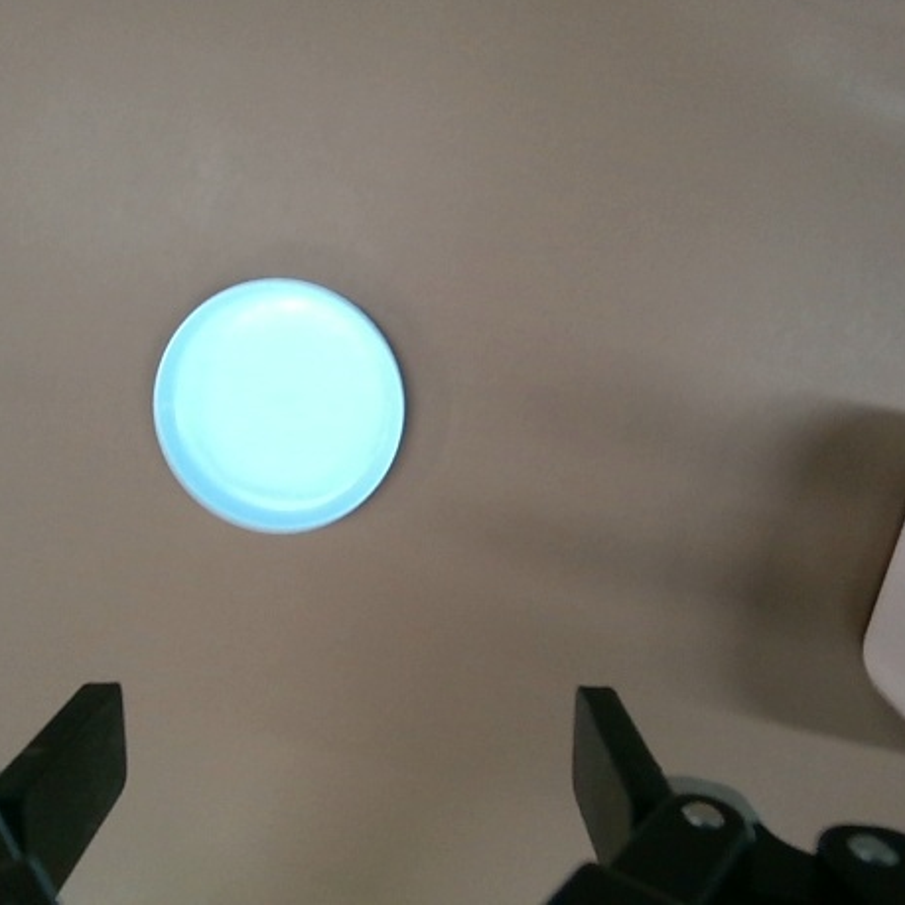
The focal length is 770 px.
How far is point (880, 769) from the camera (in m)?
0.598
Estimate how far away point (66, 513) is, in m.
0.605
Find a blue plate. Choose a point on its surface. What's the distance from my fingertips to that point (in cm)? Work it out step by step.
Where the fingertips would meet: at (348, 729), depth ≈ 16.4 cm
Blue plate: at (278, 391), depth ≈ 57.1 cm
Forward = object depth - fingertip depth = 57.1 - 16.4 = 40.7 cm
Right of the fingertips ≈ -7.8 cm
Down from the fingertips ≈ -9.9 cm
Straight-line distance = sqrt(forward^2 + right^2 + down^2) = sqrt(40.7^2 + (-7.8)^2 + (-9.9)^2) = 42.6 cm
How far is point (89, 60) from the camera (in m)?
0.547
